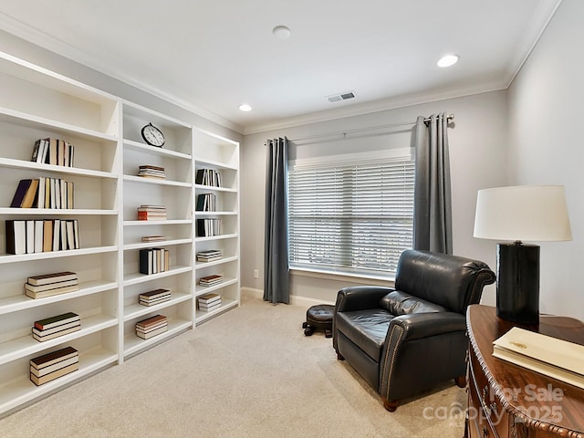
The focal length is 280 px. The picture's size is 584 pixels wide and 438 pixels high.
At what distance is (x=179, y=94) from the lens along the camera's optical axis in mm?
3182

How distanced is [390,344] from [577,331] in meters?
0.90

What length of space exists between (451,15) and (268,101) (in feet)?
6.61

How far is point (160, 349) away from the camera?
2678 mm

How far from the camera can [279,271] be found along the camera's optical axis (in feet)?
13.1

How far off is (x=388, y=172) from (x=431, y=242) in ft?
3.22

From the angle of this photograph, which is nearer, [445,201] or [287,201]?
[445,201]

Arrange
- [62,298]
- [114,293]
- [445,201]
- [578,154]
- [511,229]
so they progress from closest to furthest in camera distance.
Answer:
1. [511,229]
2. [578,154]
3. [62,298]
4. [114,293]
5. [445,201]

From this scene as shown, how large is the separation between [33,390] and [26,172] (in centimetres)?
155

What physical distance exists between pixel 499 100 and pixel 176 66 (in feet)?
10.5

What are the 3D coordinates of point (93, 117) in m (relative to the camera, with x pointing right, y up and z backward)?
(-1.76, 0.90, -2.48)

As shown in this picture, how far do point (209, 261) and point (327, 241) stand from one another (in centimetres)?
157

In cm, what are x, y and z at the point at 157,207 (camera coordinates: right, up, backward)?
(-137, 12, -286)

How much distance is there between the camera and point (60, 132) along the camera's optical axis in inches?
87.1

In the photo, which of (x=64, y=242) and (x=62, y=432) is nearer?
(x=62, y=432)

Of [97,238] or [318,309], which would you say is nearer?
[97,238]

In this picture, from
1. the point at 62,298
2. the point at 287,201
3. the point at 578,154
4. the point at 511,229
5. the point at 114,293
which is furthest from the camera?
the point at 287,201

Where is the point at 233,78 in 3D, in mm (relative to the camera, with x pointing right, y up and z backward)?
(-593, 1421, -2820)

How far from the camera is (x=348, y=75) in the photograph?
2760 mm

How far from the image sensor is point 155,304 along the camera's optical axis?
9.23 ft

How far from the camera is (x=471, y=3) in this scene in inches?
71.3

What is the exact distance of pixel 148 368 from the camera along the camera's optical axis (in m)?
2.36

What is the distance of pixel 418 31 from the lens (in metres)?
2.09
